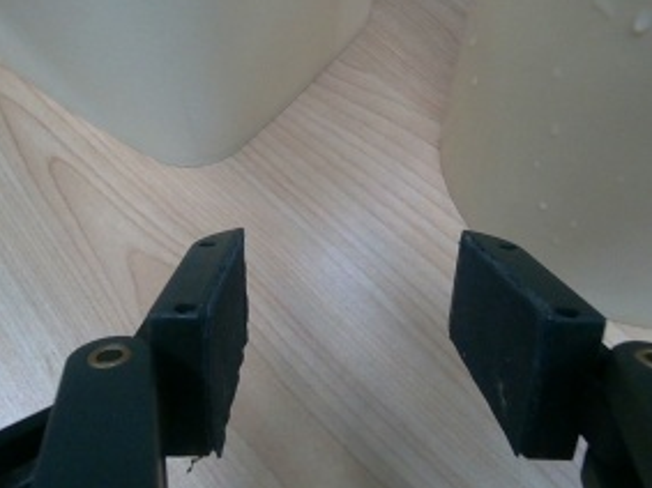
From the viewpoint of this shot, is the point at (372,330) under 23 cm away?
yes

From the viewpoint of this shot, is the point at (104,265) under 10 cm away?
no

From the viewpoint of this shot, is the point at (618,169) under 9 cm away?
no

